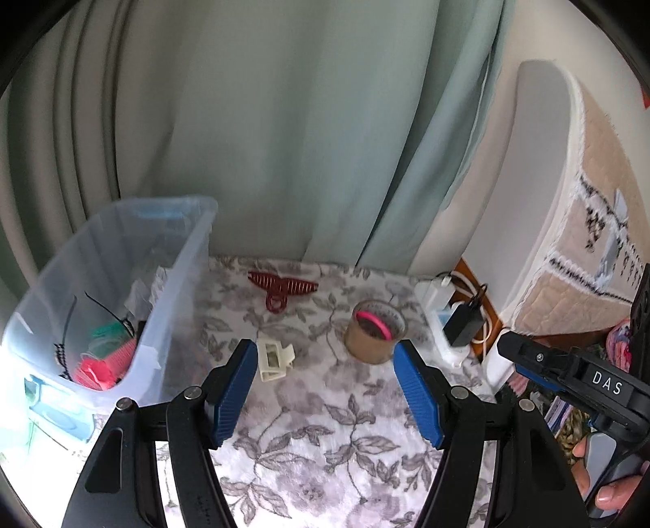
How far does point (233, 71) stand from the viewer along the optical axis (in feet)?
0.699

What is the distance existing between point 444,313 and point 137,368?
46.4 cm

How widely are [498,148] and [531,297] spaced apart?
275 mm

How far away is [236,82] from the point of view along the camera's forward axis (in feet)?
0.740

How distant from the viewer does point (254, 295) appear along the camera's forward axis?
418mm

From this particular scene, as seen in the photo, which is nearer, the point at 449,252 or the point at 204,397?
the point at 204,397

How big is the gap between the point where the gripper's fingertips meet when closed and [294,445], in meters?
0.208

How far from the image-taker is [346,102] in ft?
0.869

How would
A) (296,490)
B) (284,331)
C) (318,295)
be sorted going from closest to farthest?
(296,490), (284,331), (318,295)

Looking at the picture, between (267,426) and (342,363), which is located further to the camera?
(342,363)

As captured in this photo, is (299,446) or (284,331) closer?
(299,446)

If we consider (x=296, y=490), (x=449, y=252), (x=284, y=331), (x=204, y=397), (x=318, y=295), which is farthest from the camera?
(x=449, y=252)

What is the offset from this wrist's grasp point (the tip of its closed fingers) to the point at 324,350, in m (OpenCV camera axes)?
(0.001, 0.075, 0.231)

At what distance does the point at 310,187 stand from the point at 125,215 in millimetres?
286

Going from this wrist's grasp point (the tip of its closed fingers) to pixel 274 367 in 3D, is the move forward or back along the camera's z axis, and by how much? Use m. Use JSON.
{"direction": "forward", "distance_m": 0.176}

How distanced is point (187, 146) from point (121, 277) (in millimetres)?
256

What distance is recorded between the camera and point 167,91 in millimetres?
211

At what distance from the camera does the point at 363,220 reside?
40.0 centimetres

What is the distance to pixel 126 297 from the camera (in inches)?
13.46

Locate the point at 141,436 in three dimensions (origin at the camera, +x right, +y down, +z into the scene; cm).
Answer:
(-6.3, 5.5, 5.5)

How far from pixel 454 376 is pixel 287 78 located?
1.657ft

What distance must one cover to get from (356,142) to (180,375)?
369mm

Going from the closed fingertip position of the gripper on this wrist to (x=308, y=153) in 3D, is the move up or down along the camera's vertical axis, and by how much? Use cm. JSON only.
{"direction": "up", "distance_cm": 21.1}

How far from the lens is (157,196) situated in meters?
0.322

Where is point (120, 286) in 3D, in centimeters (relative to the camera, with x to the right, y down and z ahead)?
(-36.3, 1.8, 33.9)

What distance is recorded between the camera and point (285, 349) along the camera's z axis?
33.6 centimetres

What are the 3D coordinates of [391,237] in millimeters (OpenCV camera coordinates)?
(123, -73, 446)
